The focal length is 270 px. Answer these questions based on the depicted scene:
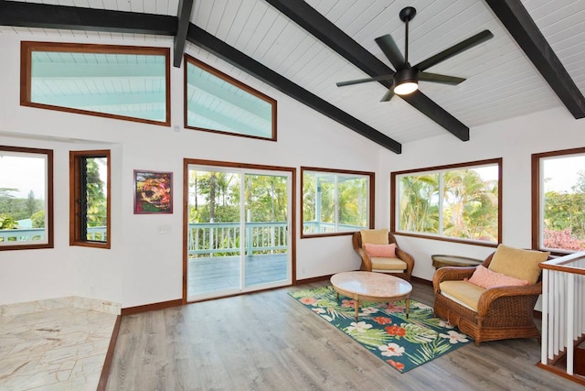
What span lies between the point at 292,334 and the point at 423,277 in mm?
3124

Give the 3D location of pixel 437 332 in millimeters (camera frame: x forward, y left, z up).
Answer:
(3066, -1639, -1551)

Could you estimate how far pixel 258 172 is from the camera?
4547 millimetres

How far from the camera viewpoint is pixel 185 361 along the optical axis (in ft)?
8.32

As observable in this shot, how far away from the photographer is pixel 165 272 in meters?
3.79

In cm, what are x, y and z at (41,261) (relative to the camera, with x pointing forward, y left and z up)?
(359, 332, -87)

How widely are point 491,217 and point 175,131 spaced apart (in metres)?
4.88

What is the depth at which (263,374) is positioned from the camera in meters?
2.35

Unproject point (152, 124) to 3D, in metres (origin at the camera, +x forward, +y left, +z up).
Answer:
(3.71, 1.92, 0.98)

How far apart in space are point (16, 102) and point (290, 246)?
13.3 ft

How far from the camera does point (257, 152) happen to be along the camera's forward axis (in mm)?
4484

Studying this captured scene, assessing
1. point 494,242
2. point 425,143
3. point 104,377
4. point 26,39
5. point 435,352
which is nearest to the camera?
point 104,377

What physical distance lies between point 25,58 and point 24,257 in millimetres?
2455

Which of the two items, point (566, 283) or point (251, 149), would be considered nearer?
point (566, 283)

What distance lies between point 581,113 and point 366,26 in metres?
2.71

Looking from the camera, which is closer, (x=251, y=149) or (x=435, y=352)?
(x=435, y=352)

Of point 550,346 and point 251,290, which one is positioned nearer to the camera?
point 550,346

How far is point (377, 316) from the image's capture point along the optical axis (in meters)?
3.50

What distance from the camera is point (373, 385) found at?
2211 mm

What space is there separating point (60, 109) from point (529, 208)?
20.0ft

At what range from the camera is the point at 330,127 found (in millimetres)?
5242

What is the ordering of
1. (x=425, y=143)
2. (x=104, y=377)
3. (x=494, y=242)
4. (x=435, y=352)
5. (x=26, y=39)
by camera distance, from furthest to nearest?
(x=425, y=143)
(x=494, y=242)
(x=26, y=39)
(x=435, y=352)
(x=104, y=377)

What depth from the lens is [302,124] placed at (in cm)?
494
